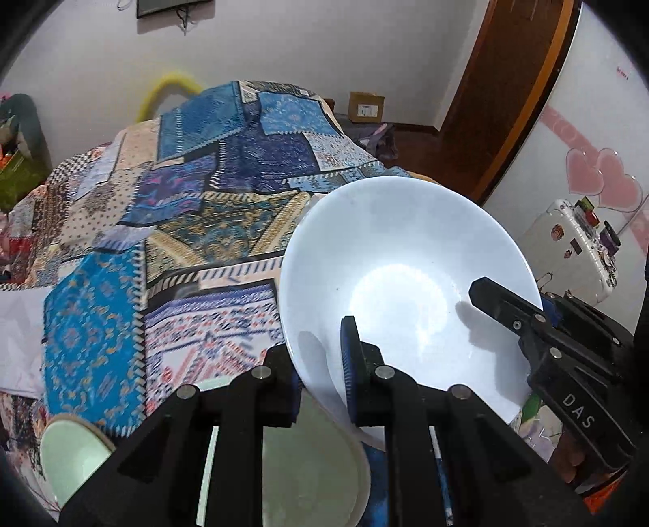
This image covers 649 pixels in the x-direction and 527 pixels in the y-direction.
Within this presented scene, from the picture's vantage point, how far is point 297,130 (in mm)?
514

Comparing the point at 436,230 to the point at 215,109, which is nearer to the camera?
the point at 436,230

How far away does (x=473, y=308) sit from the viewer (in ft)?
0.468

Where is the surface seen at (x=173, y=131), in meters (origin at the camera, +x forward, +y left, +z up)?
(0.522, 0.417, 0.359)

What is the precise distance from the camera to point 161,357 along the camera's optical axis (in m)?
0.202

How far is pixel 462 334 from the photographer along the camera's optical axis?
0.137 meters

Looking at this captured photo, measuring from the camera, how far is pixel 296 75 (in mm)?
1187

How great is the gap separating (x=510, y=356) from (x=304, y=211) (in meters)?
0.280

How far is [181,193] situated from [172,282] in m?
0.175

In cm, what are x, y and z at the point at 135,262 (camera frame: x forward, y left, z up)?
(26.2, 25.4, 0.0)

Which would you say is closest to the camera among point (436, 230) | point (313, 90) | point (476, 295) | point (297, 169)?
point (476, 295)

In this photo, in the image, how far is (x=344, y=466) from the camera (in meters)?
0.157

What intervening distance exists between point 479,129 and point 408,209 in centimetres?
203.4

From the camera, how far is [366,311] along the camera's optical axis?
14.1 cm

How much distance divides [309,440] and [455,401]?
165 mm

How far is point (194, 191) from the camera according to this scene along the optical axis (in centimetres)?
35.4

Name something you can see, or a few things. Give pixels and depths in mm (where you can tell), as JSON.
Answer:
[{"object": "white suitcase", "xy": [575, 243]}, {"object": "patchwork blanket", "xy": [202, 194], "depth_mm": 355}, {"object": "brown door", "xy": [506, 89], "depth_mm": 1096}, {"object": "large white bowl", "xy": [398, 264], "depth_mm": 156}]

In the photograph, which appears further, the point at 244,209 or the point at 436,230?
the point at 244,209
